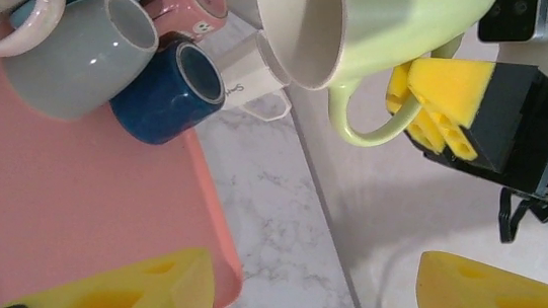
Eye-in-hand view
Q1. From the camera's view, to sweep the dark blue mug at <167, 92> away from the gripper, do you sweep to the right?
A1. no

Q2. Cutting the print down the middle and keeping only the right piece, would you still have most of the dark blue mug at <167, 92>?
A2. no

